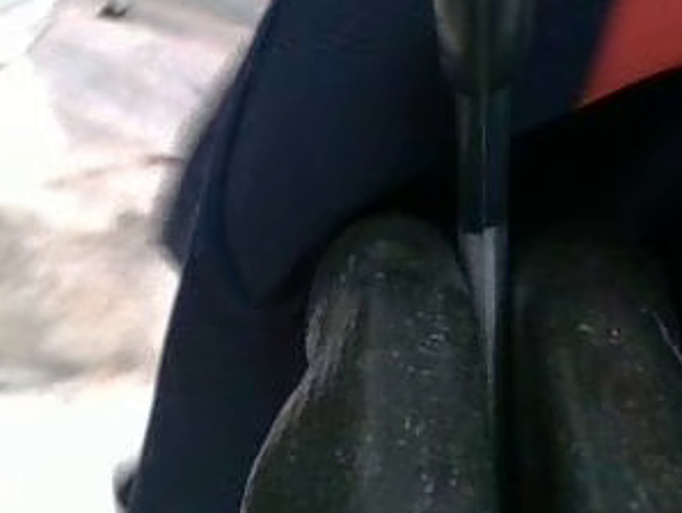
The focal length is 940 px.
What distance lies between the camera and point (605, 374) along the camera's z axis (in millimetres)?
63

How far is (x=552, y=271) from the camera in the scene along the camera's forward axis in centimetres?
7.6

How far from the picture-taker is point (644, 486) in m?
0.056

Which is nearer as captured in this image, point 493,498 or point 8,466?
point 493,498

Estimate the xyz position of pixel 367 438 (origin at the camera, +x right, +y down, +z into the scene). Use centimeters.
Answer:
(0.2, 1.1, 5.9)

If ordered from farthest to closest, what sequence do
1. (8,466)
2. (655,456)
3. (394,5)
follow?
(8,466) → (394,5) → (655,456)

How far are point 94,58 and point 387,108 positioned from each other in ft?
3.635

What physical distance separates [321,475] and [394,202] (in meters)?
0.034

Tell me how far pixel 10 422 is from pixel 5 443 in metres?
0.019

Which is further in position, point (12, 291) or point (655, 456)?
point (12, 291)

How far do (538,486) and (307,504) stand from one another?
15 mm

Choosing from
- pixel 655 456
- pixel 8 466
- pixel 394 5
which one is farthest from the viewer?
pixel 8 466

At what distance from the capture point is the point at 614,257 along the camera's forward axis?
0.077 meters

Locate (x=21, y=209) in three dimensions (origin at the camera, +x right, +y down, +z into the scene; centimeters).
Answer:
(-33.6, -5.0, 100.6)

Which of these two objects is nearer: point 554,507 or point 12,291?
point 554,507

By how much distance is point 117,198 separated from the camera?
1.021 metres

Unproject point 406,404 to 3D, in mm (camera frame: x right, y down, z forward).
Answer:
(4, 10, 61)

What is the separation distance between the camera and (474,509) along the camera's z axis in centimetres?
5.6

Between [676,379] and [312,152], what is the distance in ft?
0.133

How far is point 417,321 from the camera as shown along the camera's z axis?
69 millimetres

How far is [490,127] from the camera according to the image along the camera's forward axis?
0.232ft

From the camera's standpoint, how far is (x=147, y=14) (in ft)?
3.845
